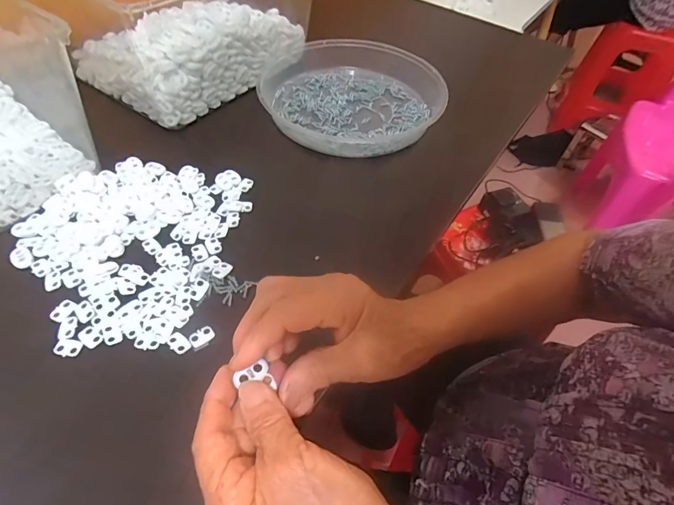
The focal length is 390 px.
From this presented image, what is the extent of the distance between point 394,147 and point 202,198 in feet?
0.74

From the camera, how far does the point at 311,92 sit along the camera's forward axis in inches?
21.13

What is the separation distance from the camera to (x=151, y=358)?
0.30 m

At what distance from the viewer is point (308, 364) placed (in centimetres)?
23.6

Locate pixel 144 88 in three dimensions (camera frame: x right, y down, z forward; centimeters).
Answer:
(-21.4, -18.2, 43.6)

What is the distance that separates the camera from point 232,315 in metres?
0.32

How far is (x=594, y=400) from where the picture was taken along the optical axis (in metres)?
0.23

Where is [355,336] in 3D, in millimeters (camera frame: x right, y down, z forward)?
(11, 49, 230)

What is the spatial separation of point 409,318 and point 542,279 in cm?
13.8

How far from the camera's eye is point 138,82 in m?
0.43

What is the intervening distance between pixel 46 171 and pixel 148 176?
0.10m

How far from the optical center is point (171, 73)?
0.43 meters

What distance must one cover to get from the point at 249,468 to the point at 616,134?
1698mm

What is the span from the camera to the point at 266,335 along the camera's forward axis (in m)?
0.23

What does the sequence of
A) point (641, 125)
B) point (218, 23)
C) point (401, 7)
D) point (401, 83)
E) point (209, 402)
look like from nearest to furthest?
point (209, 402)
point (218, 23)
point (401, 83)
point (401, 7)
point (641, 125)

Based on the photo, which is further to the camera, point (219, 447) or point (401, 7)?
point (401, 7)

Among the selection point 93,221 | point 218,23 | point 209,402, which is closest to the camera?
point 209,402

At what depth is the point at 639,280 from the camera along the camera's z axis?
263 millimetres

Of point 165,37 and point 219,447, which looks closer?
point 219,447

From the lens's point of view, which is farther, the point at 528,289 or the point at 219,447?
the point at 528,289

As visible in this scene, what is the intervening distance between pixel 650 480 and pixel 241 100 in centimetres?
53.6

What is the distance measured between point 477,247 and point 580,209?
96.2cm

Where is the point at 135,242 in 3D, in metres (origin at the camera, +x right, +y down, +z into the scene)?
(-0.186, -0.010, 0.361)
